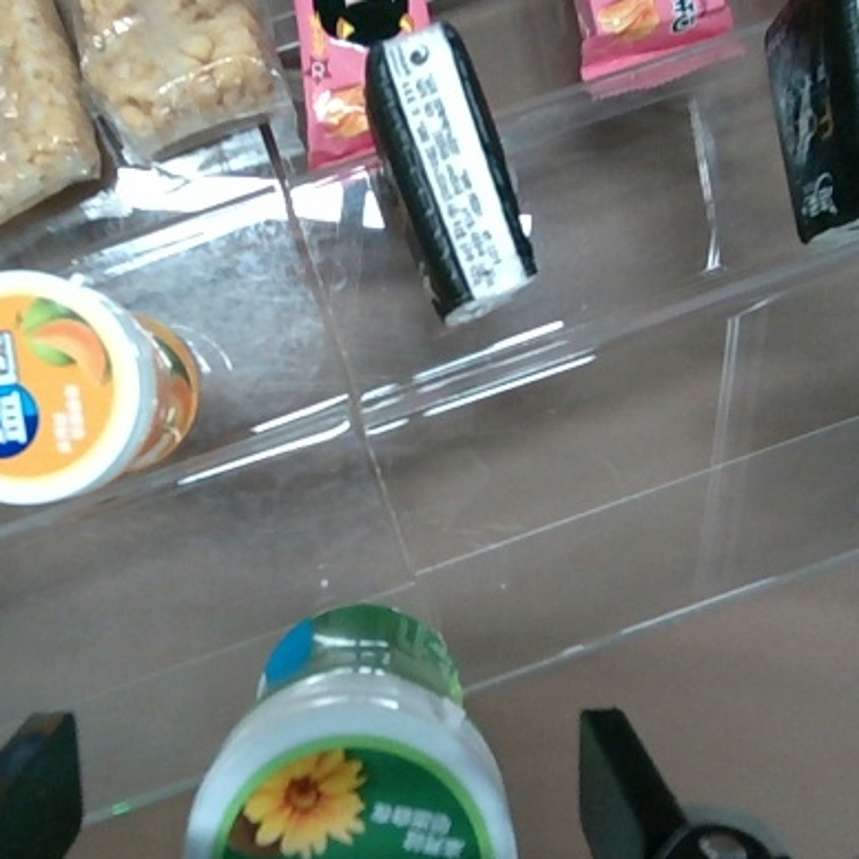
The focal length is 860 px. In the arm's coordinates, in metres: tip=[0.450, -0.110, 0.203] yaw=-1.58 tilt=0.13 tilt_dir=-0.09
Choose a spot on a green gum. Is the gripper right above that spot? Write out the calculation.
Green gum: pixel (350, 835)
Going straight down, the gripper lands at: (337, 719)
Error right in the image ≈ 0.003 m
Error up in the image ≈ -0.012 m
Image right, in the arm's axes = (cos(yaw), sin(yaw)) = (cos(-1.58), sin(-1.58)) = (-0.009, -1.000)
Image up, in the arm's axes = (-sin(yaw), cos(yaw)) = (1.000, -0.009)
Move = error right · image right + error up · image up = 0.003 · (-0.009, -1.000) + (-0.012) · (1.000, -0.009) = (-0.012, -0.003) m
New position = tip + move = (0.450, -0.110) + (-0.012, -0.003) = (0.438, -0.113) m
Length of the move = √((-0.012)² + (-0.003)²) = 0.012 m
Lined up (within 0.02 m)? 0.012 < 0.02, so yes
